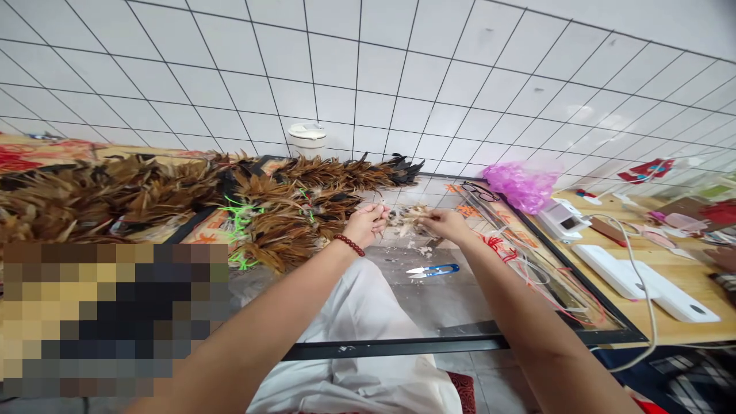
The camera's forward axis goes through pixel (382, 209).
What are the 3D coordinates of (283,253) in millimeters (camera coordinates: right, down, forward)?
(-163, 97, 299)

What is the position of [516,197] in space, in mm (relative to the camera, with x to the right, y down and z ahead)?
(409, -47, 559)

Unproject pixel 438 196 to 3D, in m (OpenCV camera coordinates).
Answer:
(0.239, -0.072, 0.788)

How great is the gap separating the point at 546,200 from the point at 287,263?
0.67 meters

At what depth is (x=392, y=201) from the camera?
84.2 cm

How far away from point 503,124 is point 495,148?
9.6cm

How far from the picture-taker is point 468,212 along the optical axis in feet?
1.73

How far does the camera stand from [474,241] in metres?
0.32

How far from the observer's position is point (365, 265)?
45.8 centimetres

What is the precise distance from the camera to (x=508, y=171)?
635 mm

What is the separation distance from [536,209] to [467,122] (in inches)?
15.64

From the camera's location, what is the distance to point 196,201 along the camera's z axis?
0.37 meters

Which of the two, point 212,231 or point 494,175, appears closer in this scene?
point 212,231

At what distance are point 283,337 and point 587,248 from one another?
2.204 ft

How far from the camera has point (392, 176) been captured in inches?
20.67

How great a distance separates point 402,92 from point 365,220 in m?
0.43

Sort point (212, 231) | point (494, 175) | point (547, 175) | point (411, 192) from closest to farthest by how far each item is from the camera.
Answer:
point (212, 231) < point (547, 175) < point (494, 175) < point (411, 192)

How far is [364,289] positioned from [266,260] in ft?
0.76

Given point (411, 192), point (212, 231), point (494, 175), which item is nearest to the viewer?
point (212, 231)

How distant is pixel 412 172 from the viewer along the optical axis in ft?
1.74

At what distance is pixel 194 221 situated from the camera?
0.36m

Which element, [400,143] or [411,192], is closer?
[400,143]
